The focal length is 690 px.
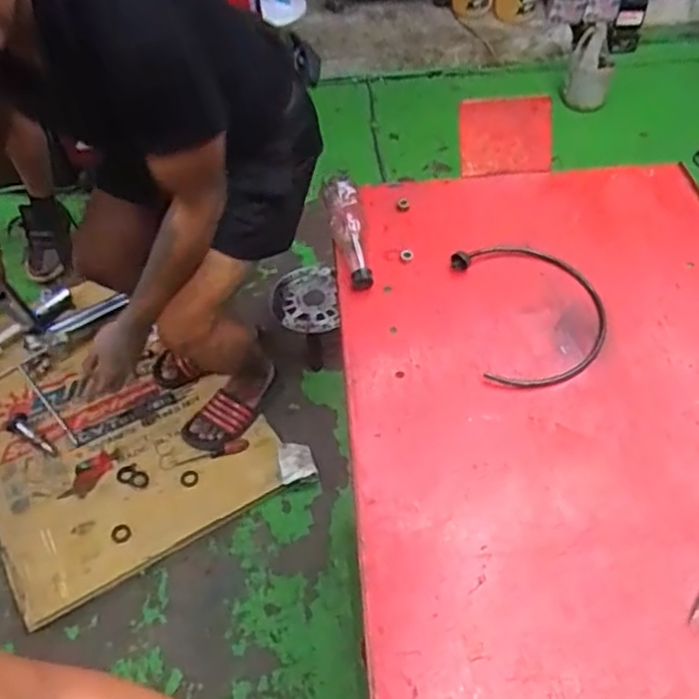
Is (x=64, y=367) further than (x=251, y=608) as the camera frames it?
Yes

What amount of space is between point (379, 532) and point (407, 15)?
204.3 cm

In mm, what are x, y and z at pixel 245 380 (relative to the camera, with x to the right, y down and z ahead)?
(-235, 70, 1583)

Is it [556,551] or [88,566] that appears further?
[88,566]

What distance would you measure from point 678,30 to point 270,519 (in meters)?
2.150

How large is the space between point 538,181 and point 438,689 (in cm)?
74.9

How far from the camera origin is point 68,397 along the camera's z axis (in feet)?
5.414

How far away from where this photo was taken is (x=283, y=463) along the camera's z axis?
1525mm

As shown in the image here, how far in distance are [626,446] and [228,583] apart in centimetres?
89.0

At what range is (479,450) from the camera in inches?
32.35

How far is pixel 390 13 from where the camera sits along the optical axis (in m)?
2.293

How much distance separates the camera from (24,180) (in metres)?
2.135

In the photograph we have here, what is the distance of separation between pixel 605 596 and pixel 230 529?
92.9 cm

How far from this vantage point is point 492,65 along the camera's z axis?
2.333m

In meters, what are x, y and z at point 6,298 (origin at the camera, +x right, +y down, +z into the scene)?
(-0.612, -0.093, 1.261)

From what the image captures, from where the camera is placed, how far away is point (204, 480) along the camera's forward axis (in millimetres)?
1526

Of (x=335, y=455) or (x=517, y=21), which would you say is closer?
(x=335, y=455)

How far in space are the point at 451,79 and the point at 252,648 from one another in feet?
6.131

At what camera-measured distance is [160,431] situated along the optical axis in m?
1.608

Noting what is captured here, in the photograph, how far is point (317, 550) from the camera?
4.749ft

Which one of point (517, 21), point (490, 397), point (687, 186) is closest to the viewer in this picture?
point (490, 397)

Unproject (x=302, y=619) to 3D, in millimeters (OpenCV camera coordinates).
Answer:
(-90, 521, 1370)

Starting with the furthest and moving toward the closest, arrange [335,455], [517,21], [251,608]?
1. [517,21]
2. [335,455]
3. [251,608]
